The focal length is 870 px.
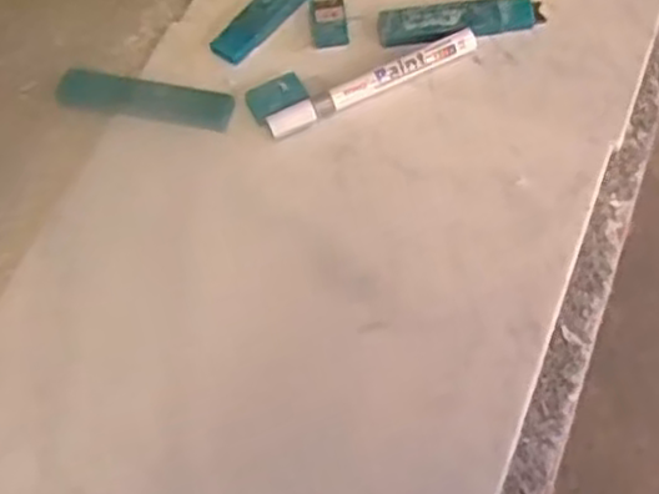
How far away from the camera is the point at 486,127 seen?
1.759ft

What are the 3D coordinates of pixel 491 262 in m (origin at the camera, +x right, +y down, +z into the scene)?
(0.093, 0.009, 0.498)

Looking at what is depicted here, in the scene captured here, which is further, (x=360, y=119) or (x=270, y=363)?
(x=360, y=119)

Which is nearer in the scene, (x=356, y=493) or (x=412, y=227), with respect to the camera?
(x=356, y=493)

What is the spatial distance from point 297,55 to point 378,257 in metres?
0.155

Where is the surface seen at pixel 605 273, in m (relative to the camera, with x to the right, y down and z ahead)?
(0.160, 0.015, 0.494)

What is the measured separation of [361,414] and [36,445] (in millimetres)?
172

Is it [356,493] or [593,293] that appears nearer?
[356,493]

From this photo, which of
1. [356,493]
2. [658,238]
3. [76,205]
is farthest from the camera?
[658,238]

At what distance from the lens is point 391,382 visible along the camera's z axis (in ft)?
1.536

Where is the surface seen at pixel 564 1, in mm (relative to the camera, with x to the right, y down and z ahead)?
(154, -161, 568)

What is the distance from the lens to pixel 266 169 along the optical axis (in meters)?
0.523

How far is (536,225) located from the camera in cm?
50.2

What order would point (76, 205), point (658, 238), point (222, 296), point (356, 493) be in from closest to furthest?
point (356, 493) < point (222, 296) < point (76, 205) < point (658, 238)

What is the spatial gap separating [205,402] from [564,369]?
195 mm

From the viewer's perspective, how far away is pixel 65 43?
0.604 m

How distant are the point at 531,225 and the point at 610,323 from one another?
89.1cm

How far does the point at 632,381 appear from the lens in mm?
1279

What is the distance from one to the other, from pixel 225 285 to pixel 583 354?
0.202 m

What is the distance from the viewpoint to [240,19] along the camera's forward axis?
58.0cm

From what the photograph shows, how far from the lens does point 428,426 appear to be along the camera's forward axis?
456 millimetres

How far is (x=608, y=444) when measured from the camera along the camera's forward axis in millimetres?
1239

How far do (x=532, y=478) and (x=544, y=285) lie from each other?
109mm
